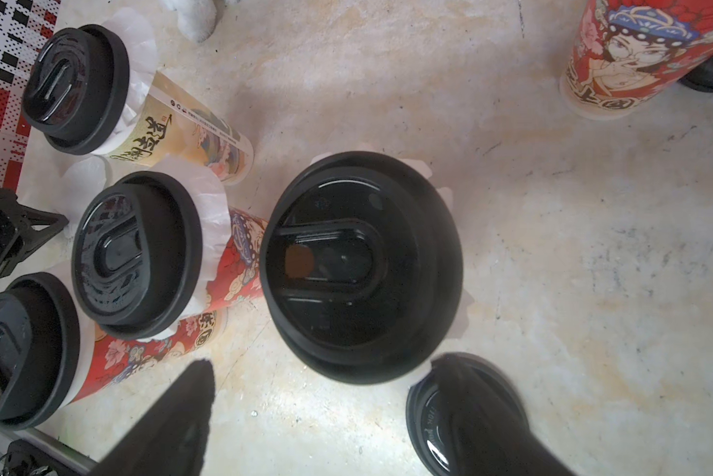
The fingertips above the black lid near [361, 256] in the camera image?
No.

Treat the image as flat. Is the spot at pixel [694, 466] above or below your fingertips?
In the image, the spot at pixel [694, 466] is below the fingertips.

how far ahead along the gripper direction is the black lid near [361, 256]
Still 43 millimeters.

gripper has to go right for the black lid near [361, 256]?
yes

